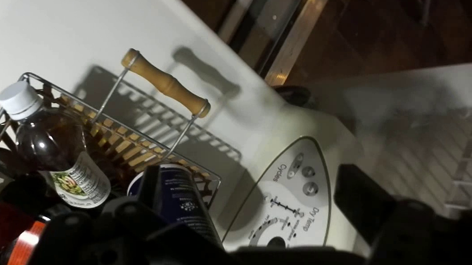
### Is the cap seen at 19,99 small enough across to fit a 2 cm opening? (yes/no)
no

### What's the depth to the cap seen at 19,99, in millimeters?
287 mm

